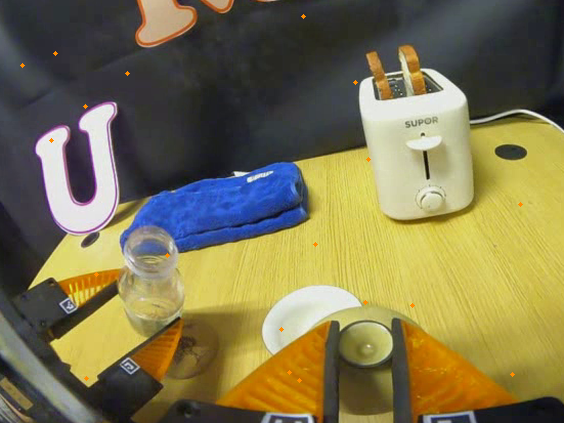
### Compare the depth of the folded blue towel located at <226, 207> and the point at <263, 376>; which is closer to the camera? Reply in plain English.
The point at <263, 376>, I think.

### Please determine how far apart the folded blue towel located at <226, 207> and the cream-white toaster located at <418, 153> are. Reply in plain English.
Somewhere around 31.8 cm.

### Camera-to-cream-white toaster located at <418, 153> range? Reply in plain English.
Around 33.3 cm.

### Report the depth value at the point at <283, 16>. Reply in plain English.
Around 48.3 cm.

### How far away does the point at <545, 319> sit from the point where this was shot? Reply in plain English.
Depth: 21.1 cm.

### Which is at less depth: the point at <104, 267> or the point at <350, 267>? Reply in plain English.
The point at <350, 267> is nearer.

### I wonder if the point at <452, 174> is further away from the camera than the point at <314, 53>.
no

